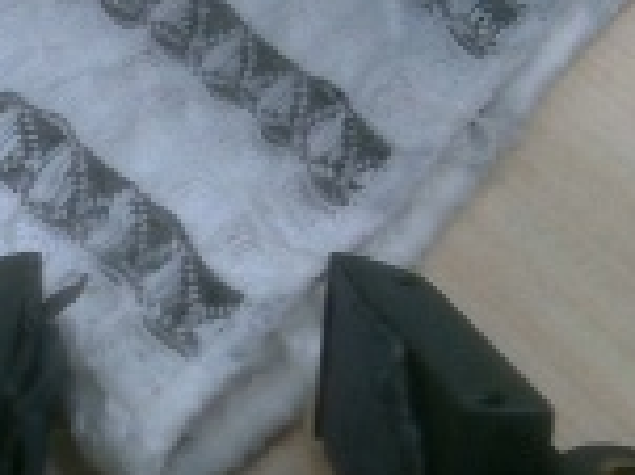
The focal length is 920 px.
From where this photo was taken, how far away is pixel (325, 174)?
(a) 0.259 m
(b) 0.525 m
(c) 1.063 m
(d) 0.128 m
(d) 0.128 m
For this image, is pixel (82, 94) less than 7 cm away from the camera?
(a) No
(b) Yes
(a) No
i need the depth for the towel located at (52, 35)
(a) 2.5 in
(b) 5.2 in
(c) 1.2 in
(b) 5.2 in
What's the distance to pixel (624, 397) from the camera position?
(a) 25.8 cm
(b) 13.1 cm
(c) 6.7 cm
(b) 13.1 cm
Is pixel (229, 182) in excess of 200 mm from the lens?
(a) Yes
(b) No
(b) No
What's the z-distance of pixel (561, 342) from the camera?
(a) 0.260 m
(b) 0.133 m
(b) 0.133 m
